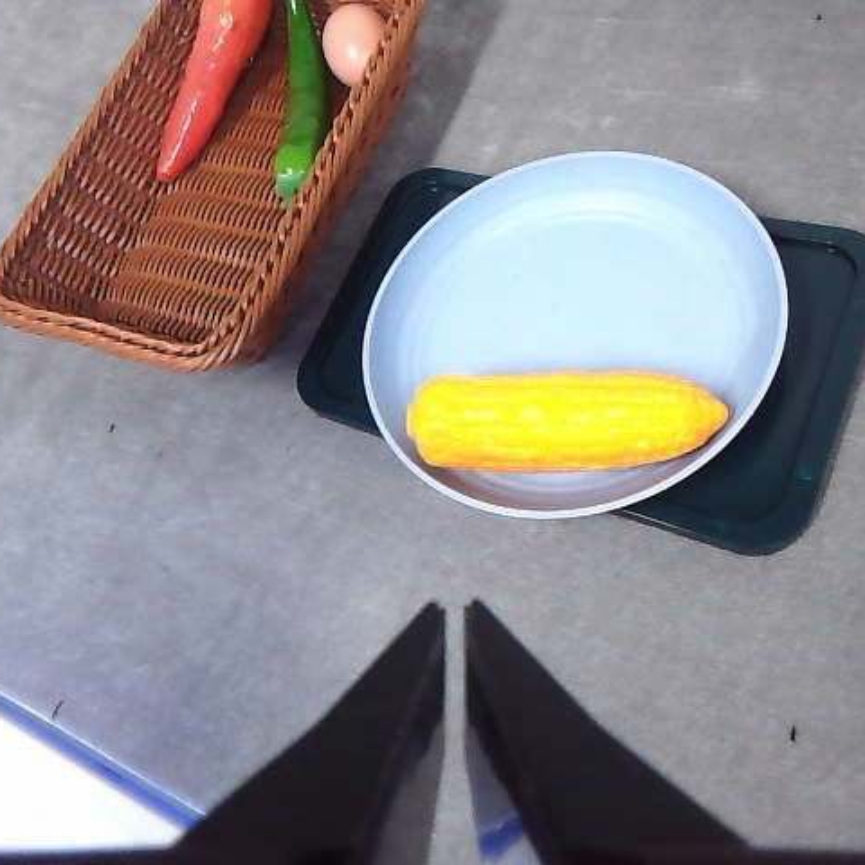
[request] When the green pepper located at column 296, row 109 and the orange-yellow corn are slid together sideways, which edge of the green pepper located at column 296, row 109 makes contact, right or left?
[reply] Right.
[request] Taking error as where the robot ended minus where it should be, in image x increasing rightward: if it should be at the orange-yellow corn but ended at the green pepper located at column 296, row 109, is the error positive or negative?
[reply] Negative.
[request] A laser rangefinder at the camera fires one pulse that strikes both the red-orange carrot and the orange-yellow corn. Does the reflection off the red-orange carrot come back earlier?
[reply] No.
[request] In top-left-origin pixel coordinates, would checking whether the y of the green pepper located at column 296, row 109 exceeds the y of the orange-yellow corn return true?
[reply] No.
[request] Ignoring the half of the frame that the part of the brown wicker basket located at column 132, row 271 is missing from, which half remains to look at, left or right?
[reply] Left.
